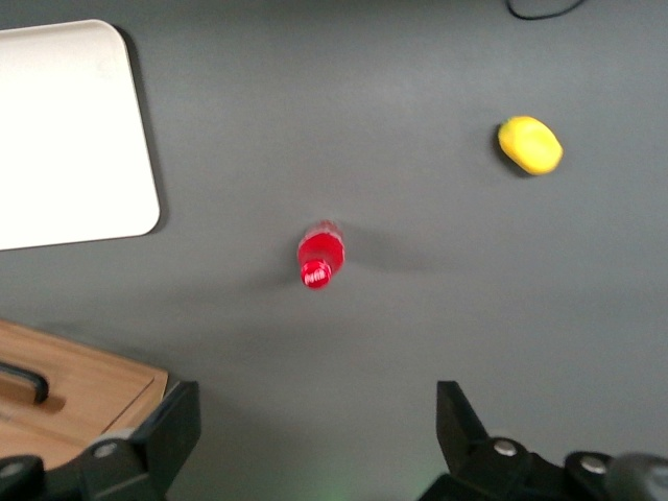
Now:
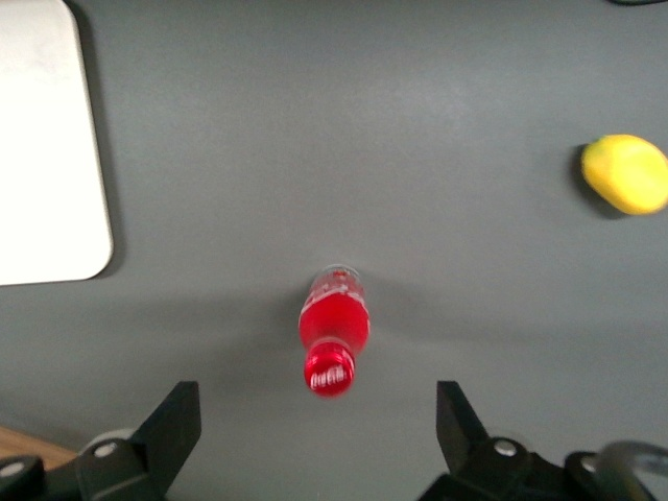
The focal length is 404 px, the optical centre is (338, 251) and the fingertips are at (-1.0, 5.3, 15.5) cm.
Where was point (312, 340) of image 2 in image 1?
[306, 262]
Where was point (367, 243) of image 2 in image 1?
[346, 201]
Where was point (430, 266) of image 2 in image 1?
[392, 217]
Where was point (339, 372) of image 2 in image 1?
[321, 272]
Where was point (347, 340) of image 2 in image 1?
[328, 259]
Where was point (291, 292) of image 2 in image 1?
[292, 239]
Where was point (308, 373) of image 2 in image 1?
[303, 275]
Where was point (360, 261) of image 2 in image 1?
[341, 215]
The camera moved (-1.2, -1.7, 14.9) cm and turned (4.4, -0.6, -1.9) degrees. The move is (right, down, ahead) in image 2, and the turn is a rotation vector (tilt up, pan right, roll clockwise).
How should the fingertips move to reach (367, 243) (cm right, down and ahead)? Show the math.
In image 1: (346, 201)
Lens distortion: small, but there's too little parallax to triangulate reliably
Depth ≈ 38.9 cm
Right of the camera = (x − centre x) × depth ÷ focal length = (367 − 338) × 38.9 ÷ 404 = 2.8 cm
Down from the camera = (y − centre y) × depth ÷ focal length = (243 − 251) × 38.9 ÷ 404 = -0.8 cm
Offset = (right, down, depth) − fingertips = (2.8, -0.8, 38.9) − (-1.0, 5.3, 15.5) = (3.8, -6.1, 23.4) cm
If I closed now, would that point be between the fingertips? no
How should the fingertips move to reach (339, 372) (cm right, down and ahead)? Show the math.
In image 1: (321, 272)
Lens distortion: small
Corrected for the turn = (321, 272) rotated by (-4.4, 0.6, 1.9) degrees = (324, 303)
Parallax in y = 303 − 372 = -69 px
Pixels from centre = 303 − 251 = 52 px
Depth = (focal length × move down − pixels from centre × move ahead) ÷ parallax = (404 × (-1.7) − 52 × 14.9) ÷ (-69) = (-686.8 − 774.8) ÷ (-69) = -1461.6 ÷ (-69) = 21.2 cm
Right of the camera = (x − centre x) × depth ÷ focal length = (339 − 338) × 21.2 ÷ 404 = 0.1 cm
Down from the camera = (y − centre y) × depth ÷ focal length = (372 − 251) × 21.2 ÷ 404 = 6.3 cm
Offset = (right, down, depth) − fingertips = (0.1, 6.3, 21.2) − (-1.0, 5.3, 15.5) = (1.1, 1.0, 5.7) cm
If I closed now, would that point be between the fingertips? no
